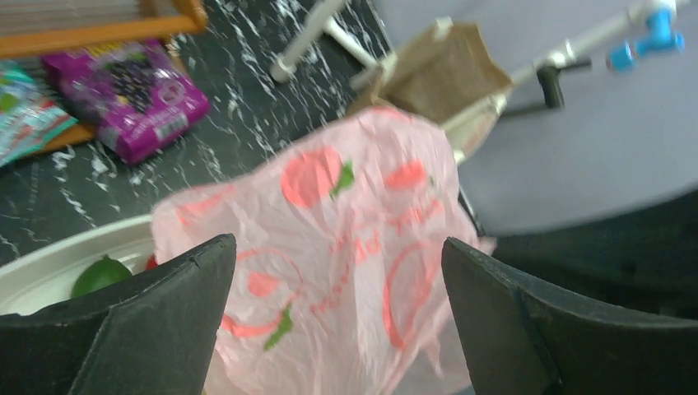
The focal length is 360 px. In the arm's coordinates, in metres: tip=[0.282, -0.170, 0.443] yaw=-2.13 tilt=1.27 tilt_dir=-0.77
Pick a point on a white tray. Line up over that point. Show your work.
White tray: at (37, 277)
Going straight down, the gripper lands at: (171, 298)
Offset right in the picture: about -0.149 m
Offset up in the picture: about 0.015 m
Picture right, in the arm's axes = (cos(yaw), sin(yaw)) = (cos(-2.13), sin(-2.13)) = (-0.531, -0.848)
Picture up, in the arm's axes = (-sin(yaw), cos(yaw)) = (0.848, -0.531)
Move = offset right * picture right + offset up * picture up = -0.149 * (-0.531, -0.848) + 0.015 * (0.848, -0.531) = (0.092, 0.118) m
Target = tip + move = (0.282, -0.170) + (0.092, 0.118) = (0.374, -0.052) m
Length of the move = sqrt(0.092^2 + 0.118^2) = 0.150 m
Lined up before the move (within 0.02 m)? 0.150 >= 0.02, so no
